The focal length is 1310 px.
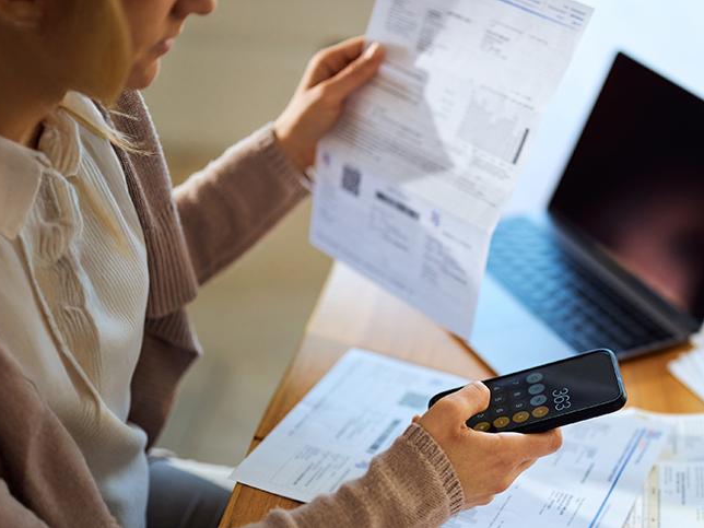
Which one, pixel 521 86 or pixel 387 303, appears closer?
pixel 521 86

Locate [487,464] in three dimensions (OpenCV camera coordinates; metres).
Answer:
(0.09, 0.14, 0.91)

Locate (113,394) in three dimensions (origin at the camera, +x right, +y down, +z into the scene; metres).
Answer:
(-0.19, 0.10, 1.04)

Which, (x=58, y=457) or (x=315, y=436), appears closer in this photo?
(x=58, y=457)

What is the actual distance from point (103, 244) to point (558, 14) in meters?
0.39

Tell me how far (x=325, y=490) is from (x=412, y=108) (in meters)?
0.34

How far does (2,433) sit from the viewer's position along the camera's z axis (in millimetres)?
861

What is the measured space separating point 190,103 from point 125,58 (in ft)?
5.51

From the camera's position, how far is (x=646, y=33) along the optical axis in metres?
2.05

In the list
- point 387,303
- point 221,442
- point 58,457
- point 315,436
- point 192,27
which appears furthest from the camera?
point 192,27

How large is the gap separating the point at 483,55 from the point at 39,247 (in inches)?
15.2

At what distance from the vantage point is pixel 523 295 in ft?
4.36

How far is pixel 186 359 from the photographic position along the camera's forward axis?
1.25m

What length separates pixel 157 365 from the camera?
1.24 metres

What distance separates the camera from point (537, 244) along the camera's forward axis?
4.68 ft

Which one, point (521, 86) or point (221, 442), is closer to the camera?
point (521, 86)

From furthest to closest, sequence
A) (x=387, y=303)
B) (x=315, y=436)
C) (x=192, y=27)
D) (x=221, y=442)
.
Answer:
(x=192, y=27), (x=221, y=442), (x=387, y=303), (x=315, y=436)

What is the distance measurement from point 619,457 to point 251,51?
159cm

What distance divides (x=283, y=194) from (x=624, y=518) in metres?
0.45

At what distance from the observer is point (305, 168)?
1.24m

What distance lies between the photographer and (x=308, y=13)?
252 cm

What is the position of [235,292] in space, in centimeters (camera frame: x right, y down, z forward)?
(-20, 5, 229)

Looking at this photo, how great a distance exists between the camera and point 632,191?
134 centimetres
